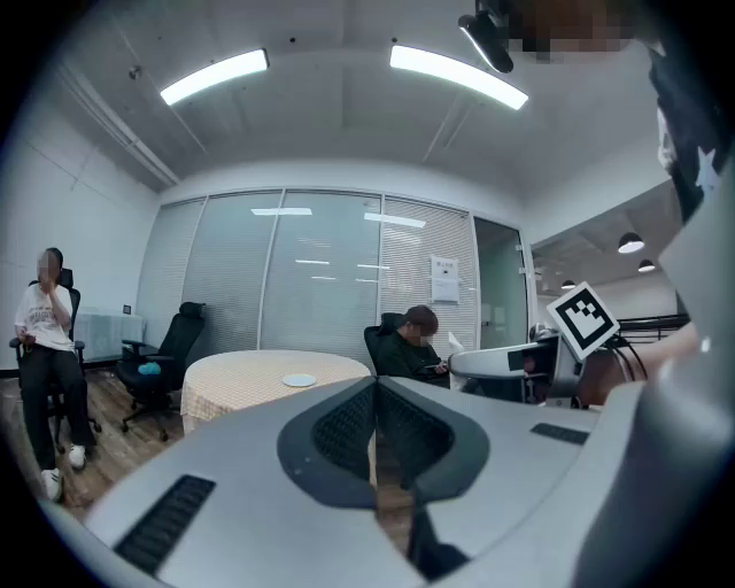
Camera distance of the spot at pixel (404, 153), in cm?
186.9 cm
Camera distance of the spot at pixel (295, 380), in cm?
69.7 cm
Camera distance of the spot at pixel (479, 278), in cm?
175.1 cm
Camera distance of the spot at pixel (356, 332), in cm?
153.2 cm
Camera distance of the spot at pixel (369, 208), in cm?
172.0 cm
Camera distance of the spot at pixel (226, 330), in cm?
136.8 cm
